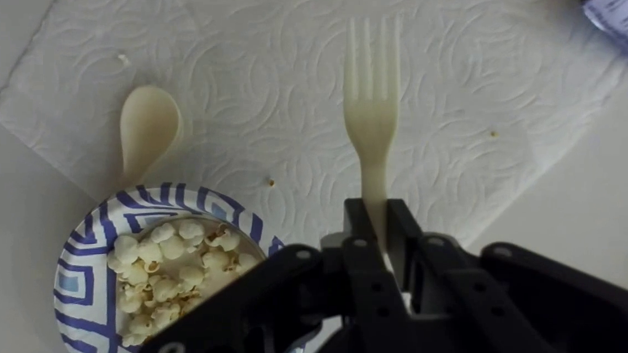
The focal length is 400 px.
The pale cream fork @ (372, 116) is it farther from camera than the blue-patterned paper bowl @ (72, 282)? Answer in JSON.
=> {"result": false}
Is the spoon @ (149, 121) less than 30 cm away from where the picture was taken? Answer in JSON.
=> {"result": true}
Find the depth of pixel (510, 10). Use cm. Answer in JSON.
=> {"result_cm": 21.4}
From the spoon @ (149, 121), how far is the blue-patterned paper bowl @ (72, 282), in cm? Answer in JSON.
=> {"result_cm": 10.3}
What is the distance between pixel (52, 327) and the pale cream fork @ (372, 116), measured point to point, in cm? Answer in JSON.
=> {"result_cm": 26.6}
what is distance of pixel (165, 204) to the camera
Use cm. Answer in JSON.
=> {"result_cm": 21.6}
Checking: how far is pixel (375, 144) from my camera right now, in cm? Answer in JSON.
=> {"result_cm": 17.5}
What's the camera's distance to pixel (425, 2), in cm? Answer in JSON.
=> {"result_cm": 21.7}
